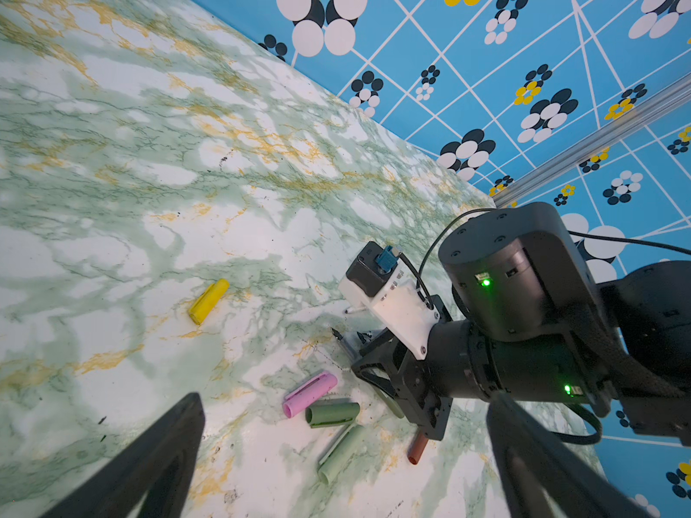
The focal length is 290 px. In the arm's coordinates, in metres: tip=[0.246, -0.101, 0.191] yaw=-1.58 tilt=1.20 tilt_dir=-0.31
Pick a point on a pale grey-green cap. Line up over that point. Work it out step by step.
Pale grey-green cap: pixel (340, 452)
Spot straight below the gripper: (189, 441)
Gap right in the picture ≈ 0.129 m
Gap up in the picture ≈ -0.004 m
Picture right, in the arm's axes = (cos(yaw), sin(yaw)) = (cos(-1.58), sin(-1.58)) = (-0.009, -1.000)
Picture up, in the arm's axes = (-sin(yaw), cos(yaw)) = (1.000, -0.009)
Move = gap right * picture right + gap up * picture up = 0.129 * (-0.009, -1.000) + (-0.004) * (1.000, -0.009) = (-0.005, -0.129) m
Goal = tip + move = (0.246, -0.101) + (-0.005, -0.129) = (0.241, -0.230) m
Length of the move = sqrt((-0.005)^2 + (-0.129)^2) = 0.129 m
Lined up before moving (within 0.02 m)? 0.129 >= 0.02, so no
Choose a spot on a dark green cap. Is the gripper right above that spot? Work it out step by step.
Dark green cap: pixel (333, 412)
Spot straight below the gripper: (189, 441)
Gap right in the picture ≈ 0.117 m
Gap up in the picture ≈ 0.025 m
Picture right, in the arm's axes = (cos(yaw), sin(yaw)) = (cos(-1.58), sin(-1.58)) = (-0.009, -1.000)
Picture up, in the arm's axes = (-sin(yaw), cos(yaw)) = (1.000, -0.009)
Move = gap right * picture right + gap up * picture up = 0.117 * (-0.009, -1.000) + 0.025 * (1.000, -0.009) = (0.024, -0.117) m
Goal = tip + move = (0.246, -0.101) + (0.024, -0.117) = (0.270, -0.218) m
Length of the move = sqrt(0.024^2 + (-0.117)^2) = 0.119 m
Lined up (within 0.02 m)? 0.119 >= 0.02, so no
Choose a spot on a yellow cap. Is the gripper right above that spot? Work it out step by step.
Yellow cap: pixel (208, 301)
Spot straight below the gripper: (189, 441)
Gap right in the picture ≈ -0.014 m (as if seen from straight overhead; perspective puts the point's pixel right of the landing spot)
Gap up in the picture ≈ 0.094 m
Picture right, in the arm's axes = (cos(yaw), sin(yaw)) = (cos(-1.58), sin(-1.58)) = (-0.009, -1.000)
Picture up, in the arm's axes = (-sin(yaw), cos(yaw)) = (1.000, -0.009)
Move = gap right * picture right + gap up * picture up = -0.014 * (-0.009, -1.000) + 0.094 * (1.000, -0.009) = (0.094, 0.013) m
Goal = tip + move = (0.246, -0.101) + (0.094, 0.013) = (0.340, -0.088) m
Length of the move = sqrt(0.094^2 + 0.013^2) = 0.095 m
Lined up (within 0.02 m)? 0.095 >= 0.02, so no
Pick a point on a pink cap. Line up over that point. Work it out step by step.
Pink cap: pixel (310, 395)
Spot straight below the gripper: (189, 441)
Gap right in the picture ≈ 0.092 m
Gap up in the picture ≈ 0.036 m
Picture right, in the arm's axes = (cos(yaw), sin(yaw)) = (cos(-1.58), sin(-1.58)) = (-0.009, -1.000)
Picture up, in the arm's axes = (-sin(yaw), cos(yaw)) = (1.000, -0.009)
Move = gap right * picture right + gap up * picture up = 0.092 * (-0.009, -1.000) + 0.036 * (1.000, -0.009) = (0.035, -0.092) m
Goal = tip + move = (0.246, -0.101) + (0.035, -0.092) = (0.281, -0.193) m
Length of the move = sqrt(0.035^2 + (-0.092)^2) = 0.098 m
Lined up before moving (within 0.02 m)? 0.098 >= 0.02, so no
